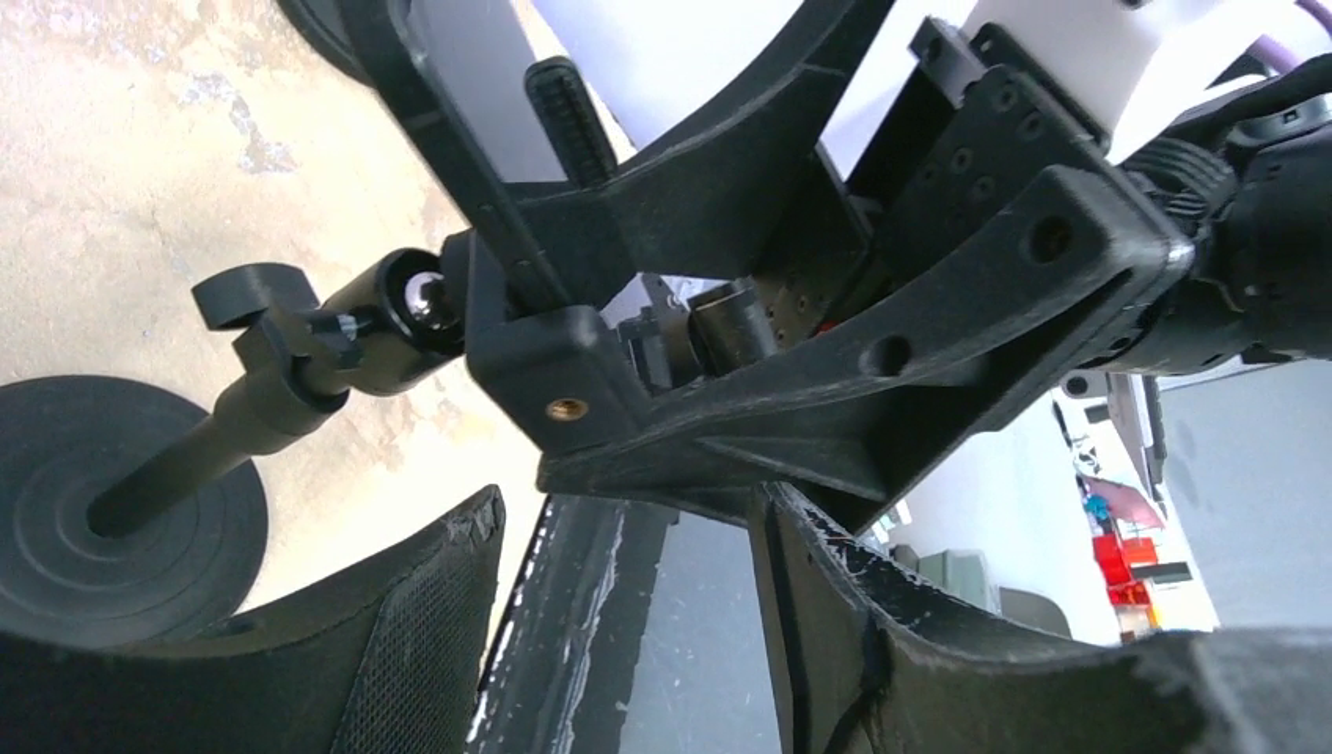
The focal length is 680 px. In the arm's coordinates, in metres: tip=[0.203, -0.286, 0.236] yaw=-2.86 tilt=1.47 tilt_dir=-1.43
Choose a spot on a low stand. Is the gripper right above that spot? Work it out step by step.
Low stand: pixel (131, 533)
Spot straight below the gripper: (621, 503)
Offset right in the image ≈ -0.039 m
Offset up in the image ≈ 0.025 m (as if seen from straight overhead; perspective puts the point's pixel below the landing spot)
Image right, in the arm's axes = (cos(yaw), sin(yaw)) = (cos(-2.86), sin(-2.86)) = (-0.961, -0.278)
Image up, in the arm's axes = (-sin(yaw), cos(yaw)) = (0.278, -0.961)
Move = offset right * image right + offset up * image up = -0.039 * (-0.961, -0.278) + 0.025 * (0.278, -0.961) = (0.044, -0.013) m
Target = tip + move = (0.203, -0.286) + (0.044, -0.013) = (0.247, -0.299) m
Length of the move = sqrt(0.044^2 + (-0.013)^2) = 0.046 m
Lined up (within 0.02 m)? 0.046 >= 0.02, so no
